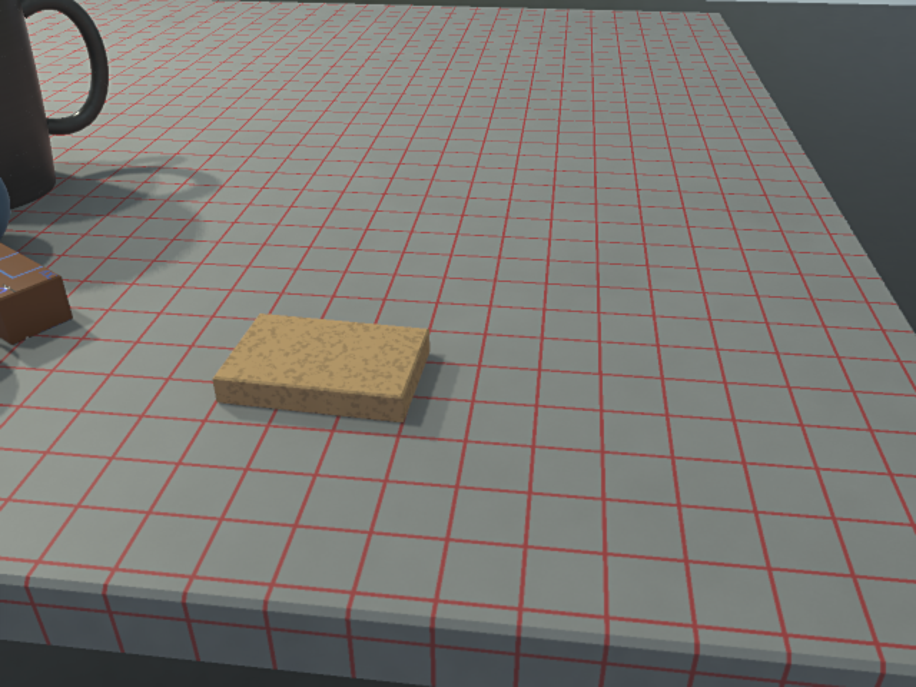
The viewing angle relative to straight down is 57°.
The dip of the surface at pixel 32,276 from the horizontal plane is 1°.
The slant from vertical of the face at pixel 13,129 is 4°.
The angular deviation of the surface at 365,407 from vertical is 0°.
